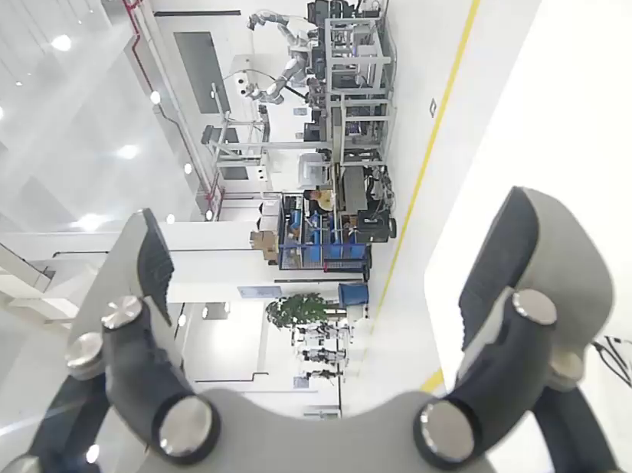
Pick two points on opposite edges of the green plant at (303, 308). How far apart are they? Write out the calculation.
True size ≈ 107.2 cm
Edge pixels: (266, 315), (324, 305)
Apparent size = √((324 - 266)² + (315 - 305)²) = 59 px
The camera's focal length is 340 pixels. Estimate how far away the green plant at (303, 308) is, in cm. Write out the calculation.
Distance from the camera = focal length · true size / apparent size = 340 · 107.2 / 59 = 617.8 cm
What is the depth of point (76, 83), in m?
4.935
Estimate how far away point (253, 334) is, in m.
7.309
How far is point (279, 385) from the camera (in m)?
6.875
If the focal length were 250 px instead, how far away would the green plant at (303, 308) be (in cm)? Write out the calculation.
Distance from the camera = focal length · true size / apparent size = 250 · 107.2 / 59 = 454.2 cm
